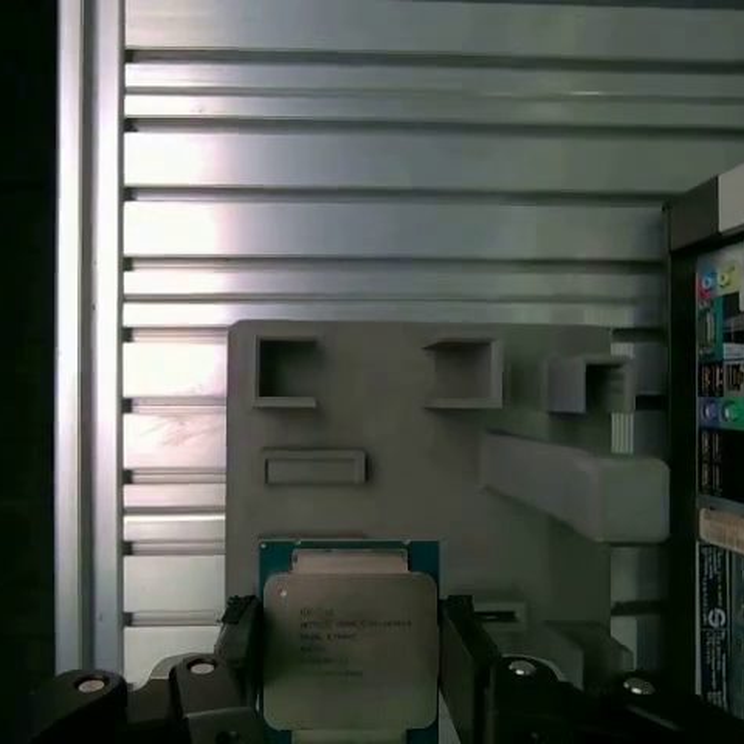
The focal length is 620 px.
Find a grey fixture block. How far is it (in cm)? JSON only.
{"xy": [611, 496], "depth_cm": 20.6}
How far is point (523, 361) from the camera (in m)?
0.35
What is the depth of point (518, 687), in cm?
10.6
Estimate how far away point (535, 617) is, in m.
0.35
